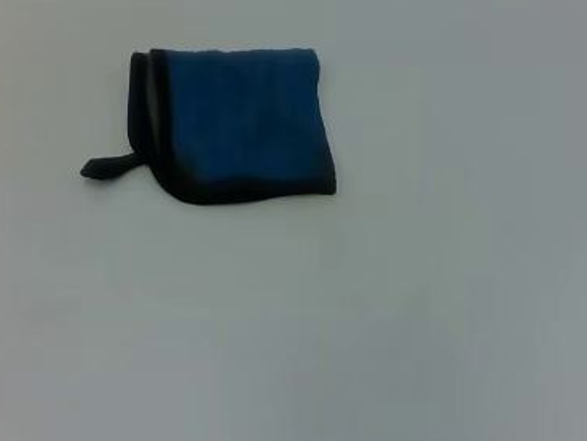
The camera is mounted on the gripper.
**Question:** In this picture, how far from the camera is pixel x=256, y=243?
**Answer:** 0.553 m

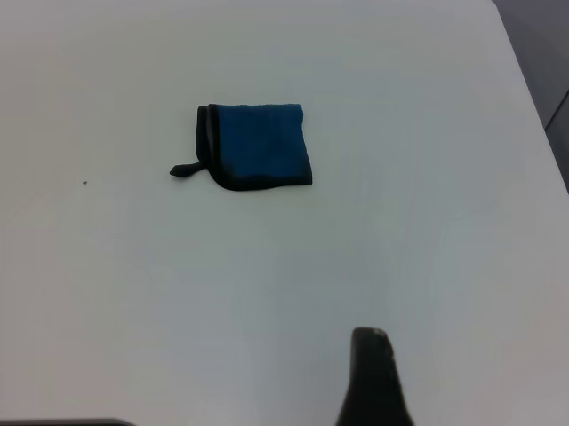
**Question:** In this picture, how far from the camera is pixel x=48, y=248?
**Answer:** 0.523 m

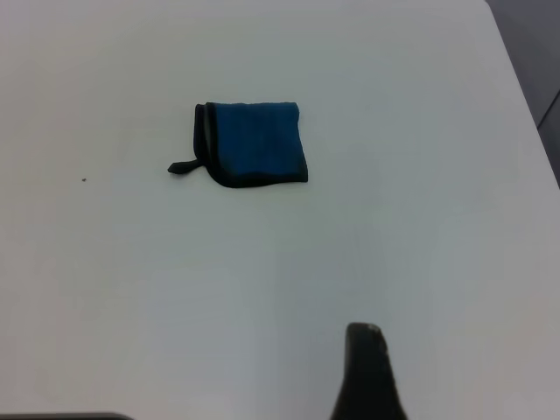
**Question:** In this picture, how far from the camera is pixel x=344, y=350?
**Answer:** 0.477 m

